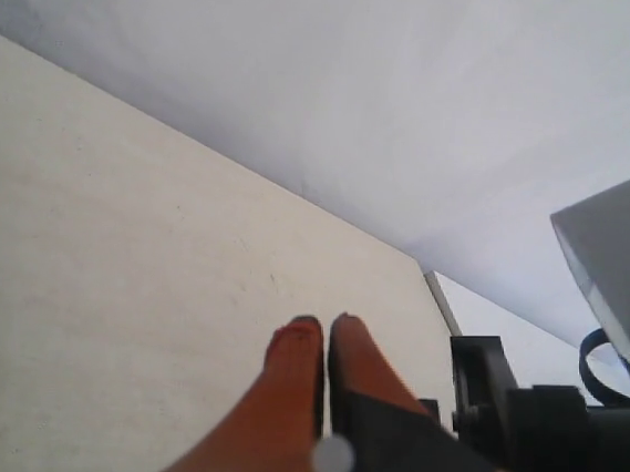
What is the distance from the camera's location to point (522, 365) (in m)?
1.012

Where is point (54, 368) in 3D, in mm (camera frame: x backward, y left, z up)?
(-346, 161, -82)

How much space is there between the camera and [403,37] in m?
0.639

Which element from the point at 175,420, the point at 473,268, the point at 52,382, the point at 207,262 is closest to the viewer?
the point at 52,382

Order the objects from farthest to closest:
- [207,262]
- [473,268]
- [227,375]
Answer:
1. [473,268]
2. [207,262]
3. [227,375]

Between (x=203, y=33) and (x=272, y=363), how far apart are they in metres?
0.559

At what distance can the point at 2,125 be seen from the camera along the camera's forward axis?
1.403 feet

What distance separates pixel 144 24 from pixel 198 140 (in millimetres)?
160

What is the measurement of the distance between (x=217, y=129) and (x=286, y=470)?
648mm

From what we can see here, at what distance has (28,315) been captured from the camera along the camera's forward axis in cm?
35.3

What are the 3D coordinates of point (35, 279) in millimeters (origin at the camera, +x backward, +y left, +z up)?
(-372, 187, -29)

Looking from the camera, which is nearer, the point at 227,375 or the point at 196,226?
the point at 227,375

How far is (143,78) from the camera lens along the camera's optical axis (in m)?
0.609

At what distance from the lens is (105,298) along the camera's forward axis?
0.406 m

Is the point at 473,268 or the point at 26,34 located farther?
the point at 473,268

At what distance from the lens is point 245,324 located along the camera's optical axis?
50.7cm

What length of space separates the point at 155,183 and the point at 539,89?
0.527 meters

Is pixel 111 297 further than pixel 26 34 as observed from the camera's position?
No

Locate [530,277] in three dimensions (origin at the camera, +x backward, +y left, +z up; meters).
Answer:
(-1.098, -0.432, -0.082)

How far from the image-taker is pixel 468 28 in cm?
64.8

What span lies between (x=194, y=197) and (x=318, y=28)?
0.238 metres

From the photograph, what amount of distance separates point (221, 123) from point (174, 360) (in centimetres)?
34.6

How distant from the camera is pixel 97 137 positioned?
1.659ft
